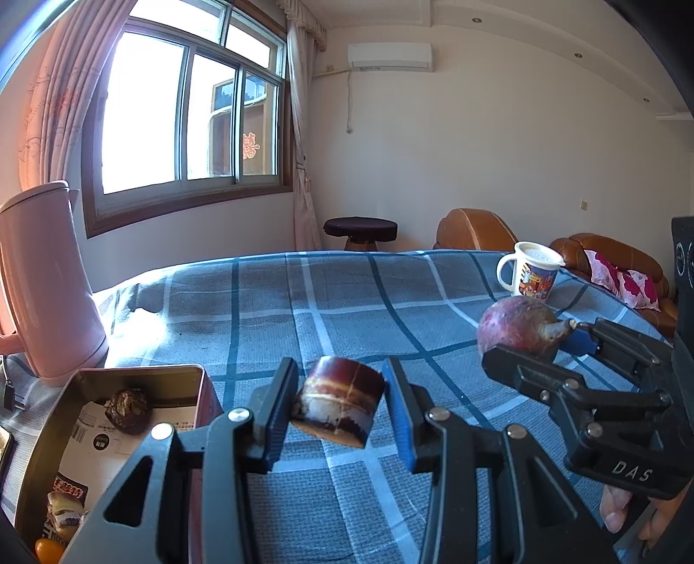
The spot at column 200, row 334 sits 0.289 meters from the camera.
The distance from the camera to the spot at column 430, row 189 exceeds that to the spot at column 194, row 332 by 1.890 meters.
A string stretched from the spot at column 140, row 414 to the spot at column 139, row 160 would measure 1.274 meters.
